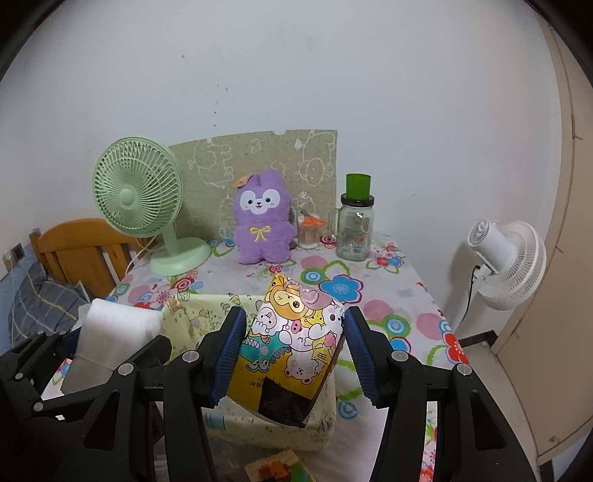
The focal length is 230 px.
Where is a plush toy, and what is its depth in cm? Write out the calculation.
Pixel: (264, 233)
Edge pixels: (235, 218), (288, 215)
Span in pixels = √((288 - 235)² + (218 - 215)²) = 53 px
Actual span ≈ 12.0 cm
Distance = focal length · actual span / span in pixels = 230 · 12.0 / 53 = 52.1 cm
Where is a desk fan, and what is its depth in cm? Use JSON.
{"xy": [136, 178], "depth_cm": 32.8}
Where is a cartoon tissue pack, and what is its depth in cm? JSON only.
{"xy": [291, 347], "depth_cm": 10.2}
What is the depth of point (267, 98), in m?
0.454
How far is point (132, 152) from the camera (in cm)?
30.8
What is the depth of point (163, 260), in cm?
50.0
